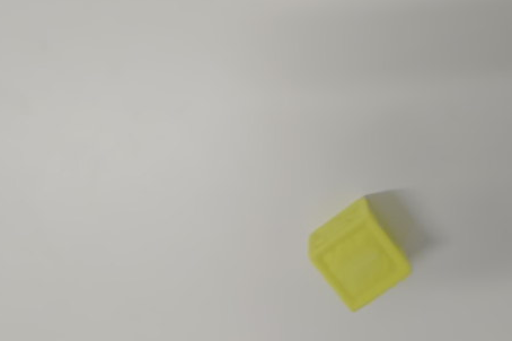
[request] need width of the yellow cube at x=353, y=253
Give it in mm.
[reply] 53 mm
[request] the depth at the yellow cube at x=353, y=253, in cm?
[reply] 39.9 cm
